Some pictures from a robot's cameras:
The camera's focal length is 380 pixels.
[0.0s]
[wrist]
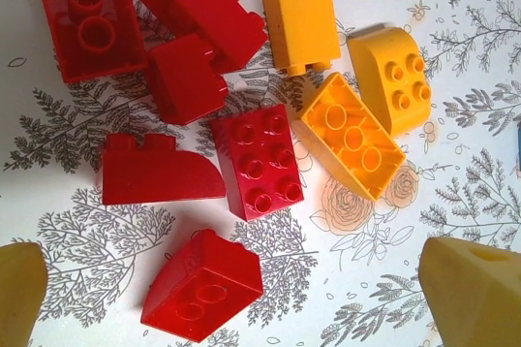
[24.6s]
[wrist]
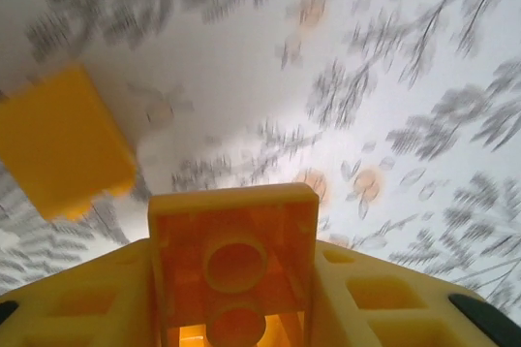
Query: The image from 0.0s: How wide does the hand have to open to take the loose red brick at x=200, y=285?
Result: 0.051 m
